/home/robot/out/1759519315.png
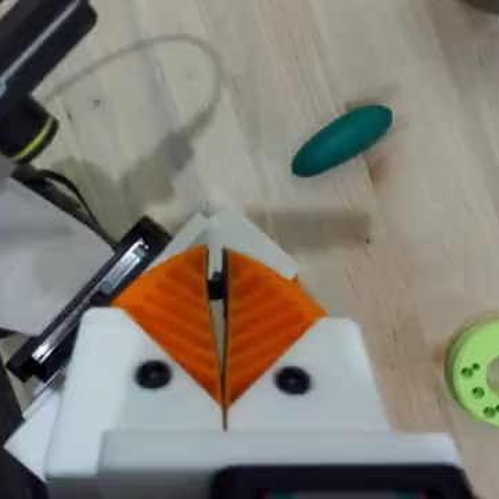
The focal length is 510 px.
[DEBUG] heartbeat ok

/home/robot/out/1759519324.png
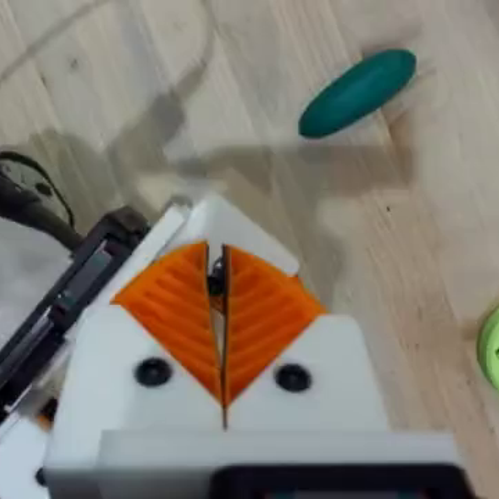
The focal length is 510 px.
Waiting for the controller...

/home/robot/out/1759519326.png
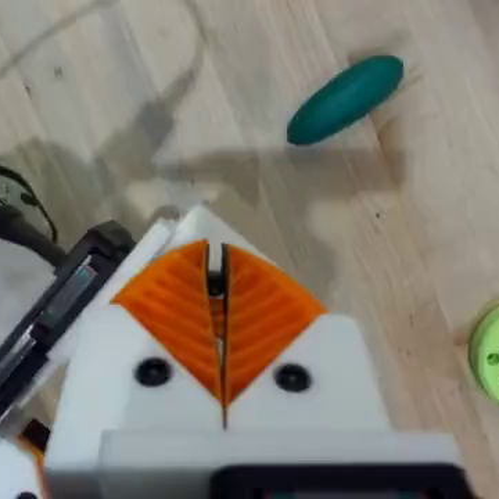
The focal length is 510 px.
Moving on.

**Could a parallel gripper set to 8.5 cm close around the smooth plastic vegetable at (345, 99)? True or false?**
True

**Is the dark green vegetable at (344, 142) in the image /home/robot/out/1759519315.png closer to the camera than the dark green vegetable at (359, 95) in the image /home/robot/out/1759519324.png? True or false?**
False

